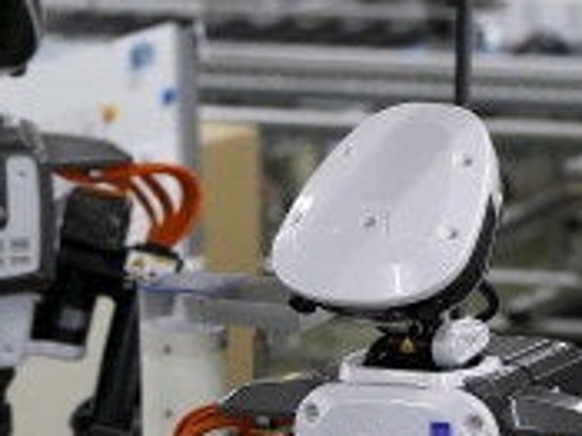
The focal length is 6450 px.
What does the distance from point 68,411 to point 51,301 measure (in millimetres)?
1887

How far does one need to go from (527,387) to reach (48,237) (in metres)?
2.01

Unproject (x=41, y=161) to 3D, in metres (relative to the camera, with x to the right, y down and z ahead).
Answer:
(-0.38, -0.09, 9.79)

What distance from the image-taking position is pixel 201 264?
11.6m

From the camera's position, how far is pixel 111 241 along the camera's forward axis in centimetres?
997

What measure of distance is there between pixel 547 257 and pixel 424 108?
10.9 meters

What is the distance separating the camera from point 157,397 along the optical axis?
10.4 metres

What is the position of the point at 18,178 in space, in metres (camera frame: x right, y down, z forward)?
(-0.41, -0.06, 9.76)

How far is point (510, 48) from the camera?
15.8m

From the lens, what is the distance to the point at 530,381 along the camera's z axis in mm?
7978

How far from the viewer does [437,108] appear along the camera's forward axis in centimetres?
811

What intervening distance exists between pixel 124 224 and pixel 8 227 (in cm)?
29

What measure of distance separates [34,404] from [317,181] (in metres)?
3.94

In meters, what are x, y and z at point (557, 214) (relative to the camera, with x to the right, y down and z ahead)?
(0.66, -0.01, 15.88)

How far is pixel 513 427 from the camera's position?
776 cm

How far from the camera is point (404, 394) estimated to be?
779cm

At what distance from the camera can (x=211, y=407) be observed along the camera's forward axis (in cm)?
849

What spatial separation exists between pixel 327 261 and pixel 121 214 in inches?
83.5
